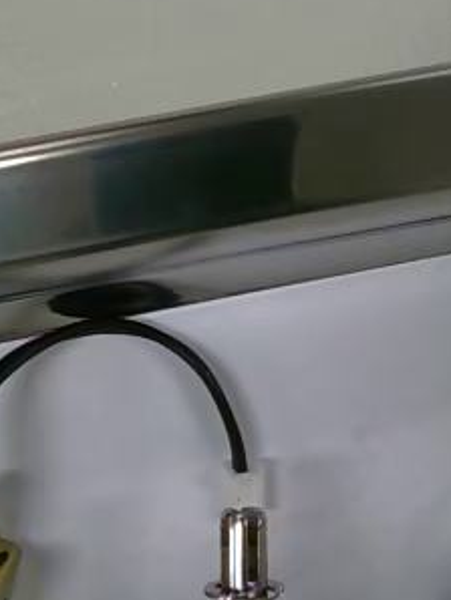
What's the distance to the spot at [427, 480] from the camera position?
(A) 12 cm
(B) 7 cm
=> (A)
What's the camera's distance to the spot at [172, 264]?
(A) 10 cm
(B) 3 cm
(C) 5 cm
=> (A)
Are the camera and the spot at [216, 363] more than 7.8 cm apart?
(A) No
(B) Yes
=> (B)
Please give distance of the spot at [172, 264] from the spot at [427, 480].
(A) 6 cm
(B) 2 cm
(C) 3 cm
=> (A)
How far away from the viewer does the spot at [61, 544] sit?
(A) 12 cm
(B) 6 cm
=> (A)
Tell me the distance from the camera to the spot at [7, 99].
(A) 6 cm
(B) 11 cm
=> (B)
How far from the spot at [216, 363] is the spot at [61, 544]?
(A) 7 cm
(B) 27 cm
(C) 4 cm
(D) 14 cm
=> (C)
